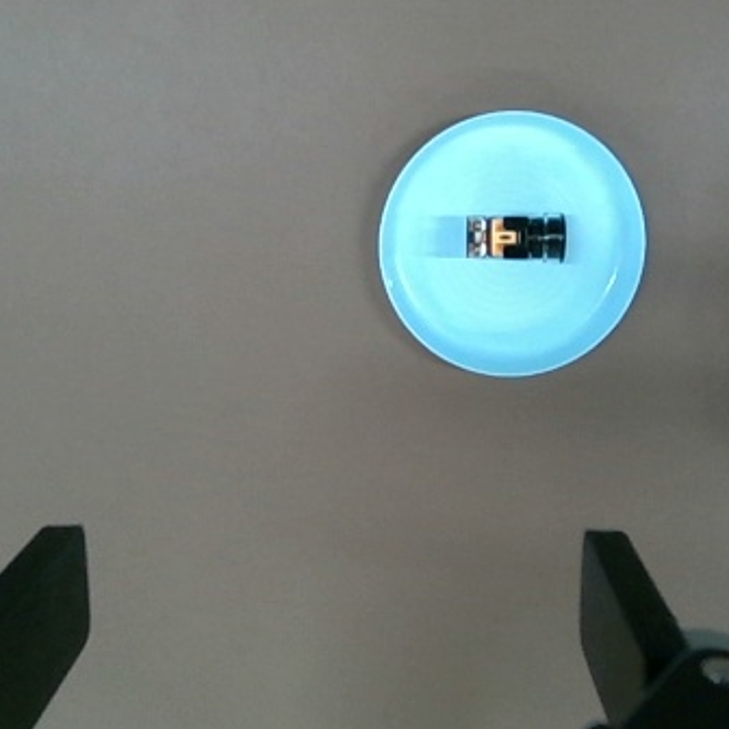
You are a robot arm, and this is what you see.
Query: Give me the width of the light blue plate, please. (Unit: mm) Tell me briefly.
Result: 186 mm or so.
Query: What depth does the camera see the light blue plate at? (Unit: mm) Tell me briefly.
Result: Looks like 606 mm.
